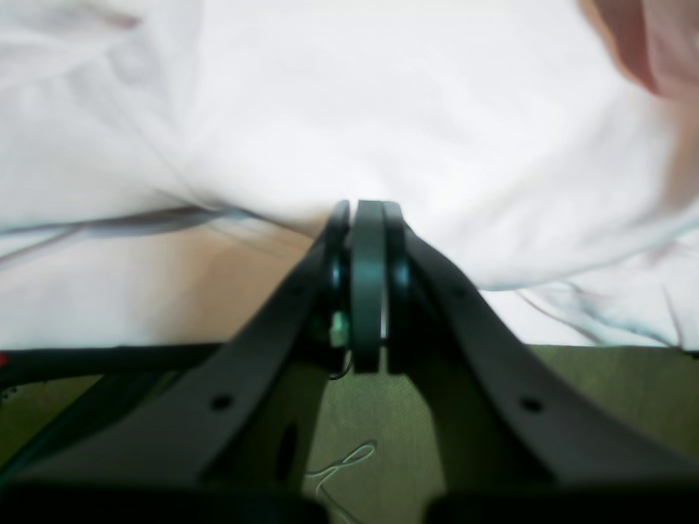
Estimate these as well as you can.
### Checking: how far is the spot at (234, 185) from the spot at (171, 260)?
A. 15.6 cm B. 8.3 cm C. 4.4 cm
C

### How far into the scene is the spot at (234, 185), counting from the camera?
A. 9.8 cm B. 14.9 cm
B

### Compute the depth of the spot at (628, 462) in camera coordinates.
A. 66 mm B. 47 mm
B

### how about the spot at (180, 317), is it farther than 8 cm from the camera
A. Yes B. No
A

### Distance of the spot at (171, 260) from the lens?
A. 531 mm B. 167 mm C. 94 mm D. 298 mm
B

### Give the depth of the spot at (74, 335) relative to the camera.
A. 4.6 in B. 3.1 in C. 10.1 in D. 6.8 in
D

